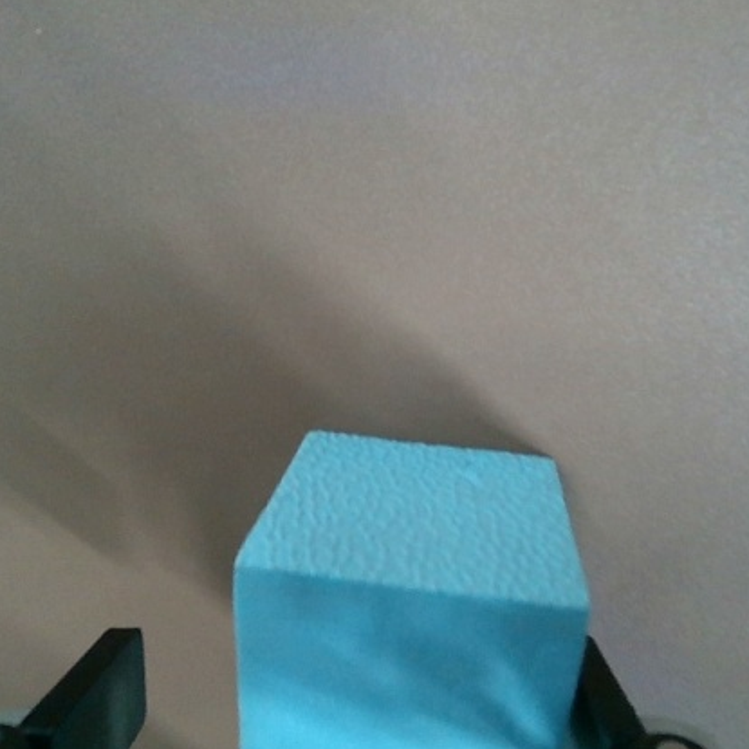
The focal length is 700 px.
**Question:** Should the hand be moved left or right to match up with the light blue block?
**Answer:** right

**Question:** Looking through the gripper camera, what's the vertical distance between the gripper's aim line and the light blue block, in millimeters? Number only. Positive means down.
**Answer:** -29

